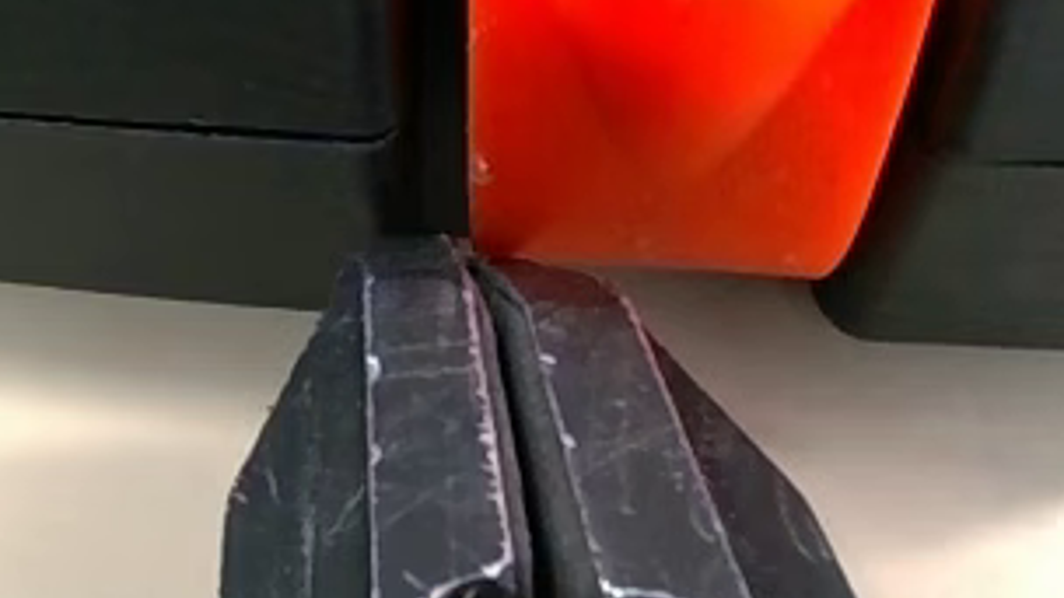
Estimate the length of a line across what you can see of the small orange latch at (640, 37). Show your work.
True size ≈ 2.6 cm
Edges: (472, 32), (920, 47)
Size in the image = √((920 − 472)² + (47 − 32)²) = 448 px
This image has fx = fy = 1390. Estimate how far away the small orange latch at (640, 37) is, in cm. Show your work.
Distance = focal length × true size / size in the image = 1390 × 2.6 / 448 = 8.1 cm
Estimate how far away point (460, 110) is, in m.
0.098
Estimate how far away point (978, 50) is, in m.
0.084
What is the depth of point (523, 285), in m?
0.090
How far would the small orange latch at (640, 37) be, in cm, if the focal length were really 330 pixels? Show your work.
Distance = focal length × true size / size in the image = 330 × 2.6 / 448 = 1.9 cm
